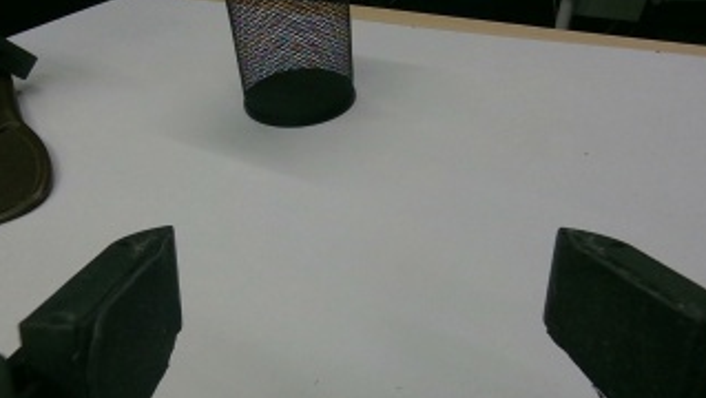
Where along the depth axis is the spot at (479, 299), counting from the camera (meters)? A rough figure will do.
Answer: 0.21m.
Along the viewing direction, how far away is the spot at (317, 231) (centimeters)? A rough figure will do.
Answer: 25cm.
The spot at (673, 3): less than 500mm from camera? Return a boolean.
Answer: False
